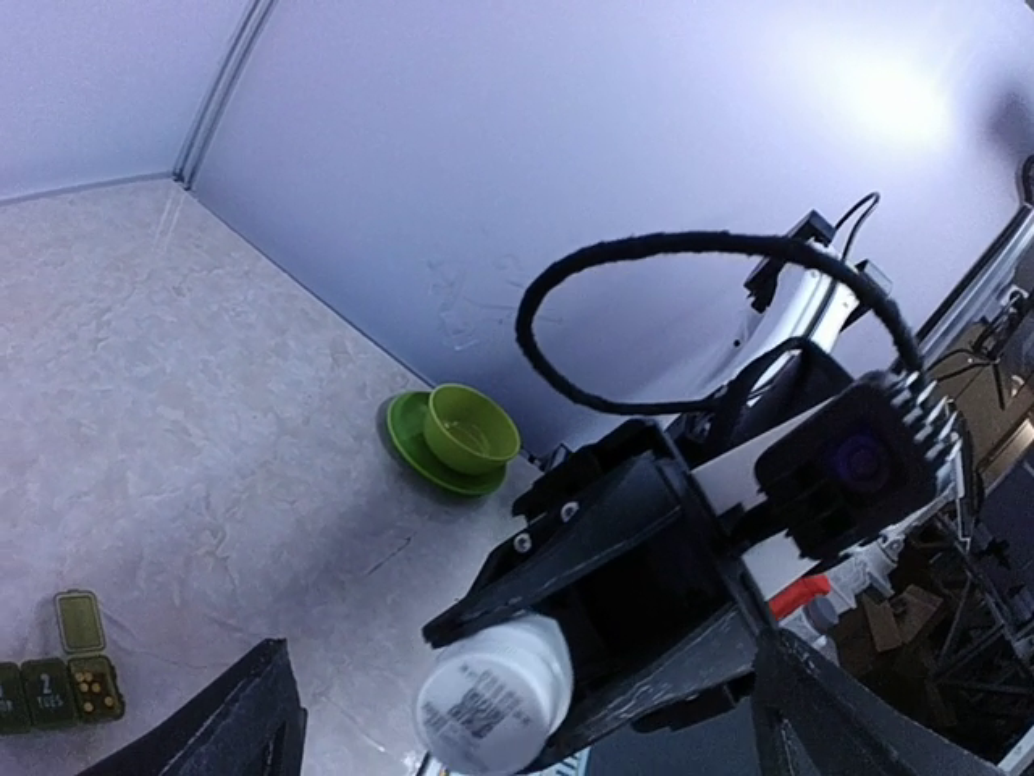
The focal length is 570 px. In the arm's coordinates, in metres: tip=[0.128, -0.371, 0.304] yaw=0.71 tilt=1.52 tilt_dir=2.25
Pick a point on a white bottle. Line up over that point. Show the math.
White bottle: pixel (493, 699)
Spot straight below the gripper: (526, 671)
Error right in the picture ≈ -0.005 m
Error up in the picture ≈ -0.005 m
Picture right, in the arm's axes = (cos(yaw), sin(yaw)) = (cos(0.71), sin(0.71)) = (0.758, 0.652)
Picture up, in the arm's axes = (-sin(yaw), cos(yaw)) = (-0.652, 0.758)
Move = error right · picture right + error up · picture up = -0.005 · (0.758, 0.652) + (-0.005) · (-0.652, 0.758) = (-0.001, -0.007) m
Goal = tip + move = (0.128, -0.371) + (-0.001, -0.007) = (0.127, -0.378) m
Length of the move = √((-0.001)² + (-0.007)²) = 0.007 m
Lined up to begin with (within 0.02 m)? 0.007 < 0.02, so yes
